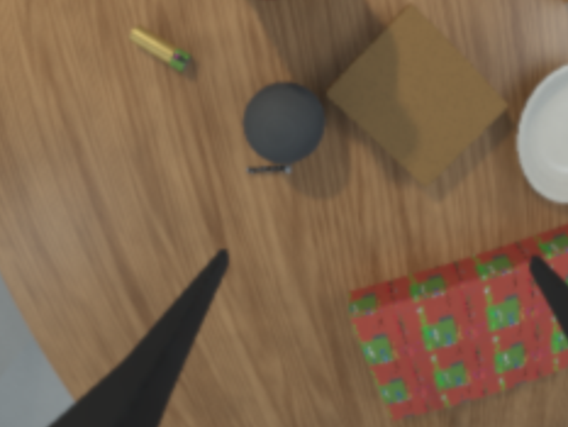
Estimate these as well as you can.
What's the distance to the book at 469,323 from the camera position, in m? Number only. 0.342
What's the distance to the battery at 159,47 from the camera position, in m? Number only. 0.301
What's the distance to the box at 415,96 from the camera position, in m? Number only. 0.283
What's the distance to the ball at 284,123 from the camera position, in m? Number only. 0.270
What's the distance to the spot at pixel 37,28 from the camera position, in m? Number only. 0.318
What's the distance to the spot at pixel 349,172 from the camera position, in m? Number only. 0.336
